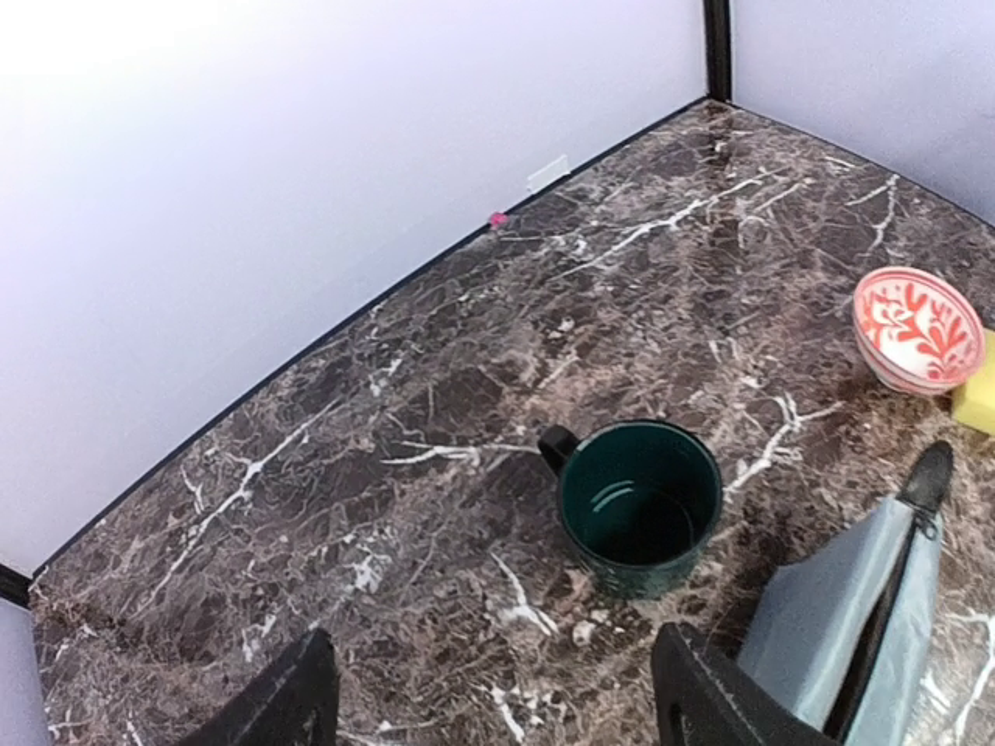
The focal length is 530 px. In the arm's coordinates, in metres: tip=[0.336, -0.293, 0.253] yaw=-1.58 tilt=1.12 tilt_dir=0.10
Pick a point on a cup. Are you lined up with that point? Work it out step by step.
Cup: pixel (638, 504)
Going straight down, the gripper lands at: (587, 713)
Error right in the picture ≈ 0.045 m
Error up in the picture ≈ 0.129 m
Picture right, in the arm's axes = (cos(yaw), sin(yaw)) = (cos(-1.58), sin(-1.58)) = (-0.009, -1.000)
Picture up, in the arm's axes = (-sin(yaw), cos(yaw)) = (1.000, -0.009)
Move = error right × picture right + error up × picture up = 0.045 × (-0.009, -1.000) + 0.129 × (1.000, -0.009) = (0.129, -0.046) m
Goal = tip + move = (0.336, -0.293) + (0.129, -0.046) = (0.465, -0.339) m
Length of the move = √(0.129² + (-0.046)²) = 0.137 m
Lined up (within 0.02 m)? 0.137 ≥ 0.02, so no
